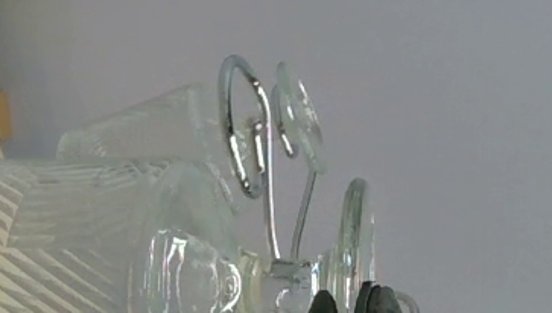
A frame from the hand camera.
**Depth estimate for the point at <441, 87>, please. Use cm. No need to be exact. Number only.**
72

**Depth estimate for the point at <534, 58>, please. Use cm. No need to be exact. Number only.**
70

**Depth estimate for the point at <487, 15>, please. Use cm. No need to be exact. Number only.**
70

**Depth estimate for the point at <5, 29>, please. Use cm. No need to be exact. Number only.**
78

